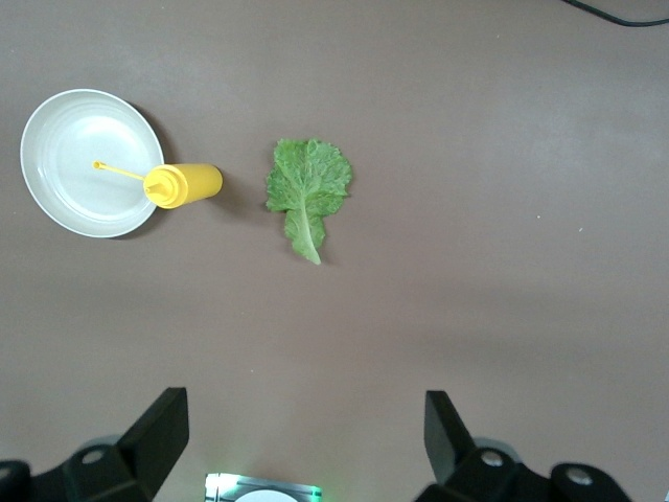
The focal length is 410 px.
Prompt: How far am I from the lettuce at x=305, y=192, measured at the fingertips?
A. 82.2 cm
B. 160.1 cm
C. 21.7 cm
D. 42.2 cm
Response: D

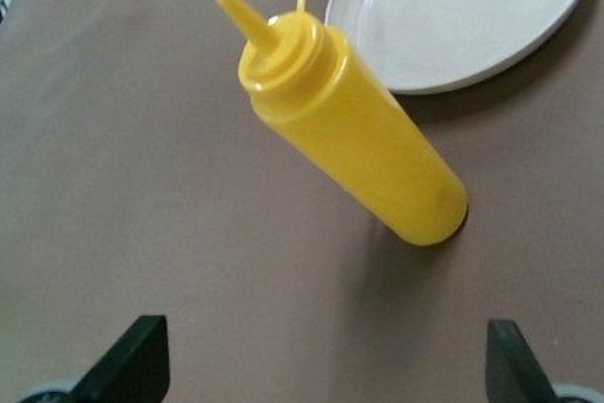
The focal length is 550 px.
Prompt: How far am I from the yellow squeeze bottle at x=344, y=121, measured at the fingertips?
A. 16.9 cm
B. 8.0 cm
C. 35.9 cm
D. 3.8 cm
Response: B

